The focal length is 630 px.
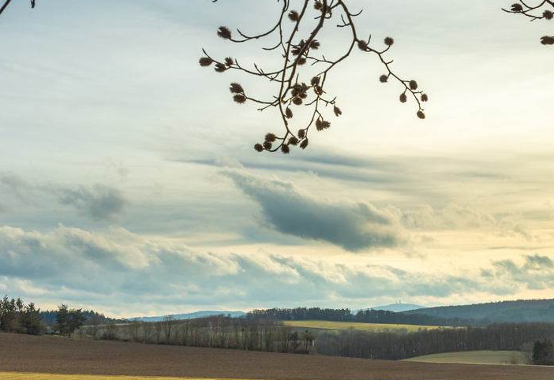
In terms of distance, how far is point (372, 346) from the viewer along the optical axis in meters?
52.4

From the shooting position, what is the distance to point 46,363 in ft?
133

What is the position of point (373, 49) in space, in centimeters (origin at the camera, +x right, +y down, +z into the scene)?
(56, -80, 359)

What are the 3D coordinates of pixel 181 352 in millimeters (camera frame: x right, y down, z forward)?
(-7163, 12473, 48976)

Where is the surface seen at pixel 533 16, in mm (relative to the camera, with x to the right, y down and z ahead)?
(1383, -931, 3325)

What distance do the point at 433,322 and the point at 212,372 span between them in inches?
901

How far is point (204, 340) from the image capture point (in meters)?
53.1

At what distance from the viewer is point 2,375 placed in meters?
34.7

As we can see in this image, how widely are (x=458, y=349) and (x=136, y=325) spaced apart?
27350 millimetres

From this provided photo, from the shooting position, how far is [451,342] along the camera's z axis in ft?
177

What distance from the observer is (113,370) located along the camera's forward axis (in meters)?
39.6

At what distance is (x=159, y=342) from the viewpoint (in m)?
53.4

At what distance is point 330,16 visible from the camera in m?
3.65

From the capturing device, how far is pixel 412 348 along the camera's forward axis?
174 ft
